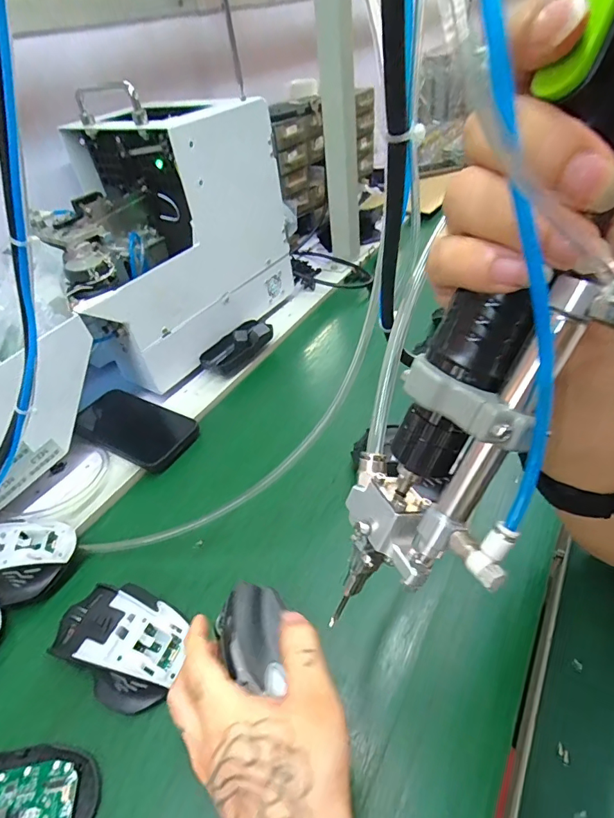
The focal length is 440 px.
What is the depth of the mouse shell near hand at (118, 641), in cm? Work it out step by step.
Opposite edges: (64, 614), (175, 678)
Actual size ~ 9.9 cm
Size in pixels = sqrt((175 - 64)**2 + (678 - 614)**2) = 128 px
Distance from the camera = focal length * actual size / size in pixels = 440 * 9.9 / 128 = 34.0 cm
